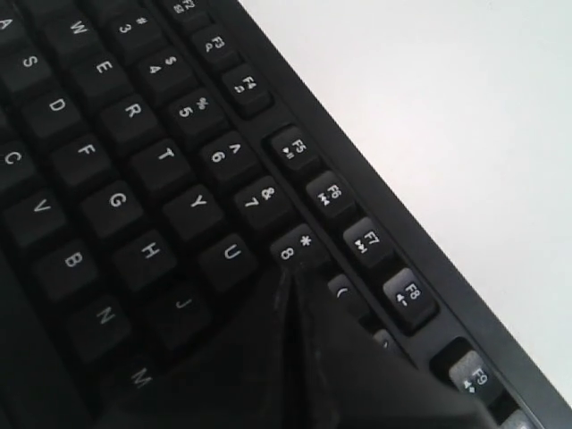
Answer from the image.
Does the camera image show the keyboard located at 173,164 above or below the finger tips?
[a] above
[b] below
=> [a] above
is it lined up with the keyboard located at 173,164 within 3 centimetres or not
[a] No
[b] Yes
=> [a] No
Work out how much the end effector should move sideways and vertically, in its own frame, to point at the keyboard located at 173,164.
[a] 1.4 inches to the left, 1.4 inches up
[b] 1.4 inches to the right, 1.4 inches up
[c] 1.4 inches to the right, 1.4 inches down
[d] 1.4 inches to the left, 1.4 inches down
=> [a] 1.4 inches to the left, 1.4 inches up
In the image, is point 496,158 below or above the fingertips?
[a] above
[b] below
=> [a] above
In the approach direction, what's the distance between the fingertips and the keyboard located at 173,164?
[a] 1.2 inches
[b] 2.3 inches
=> [a] 1.2 inches
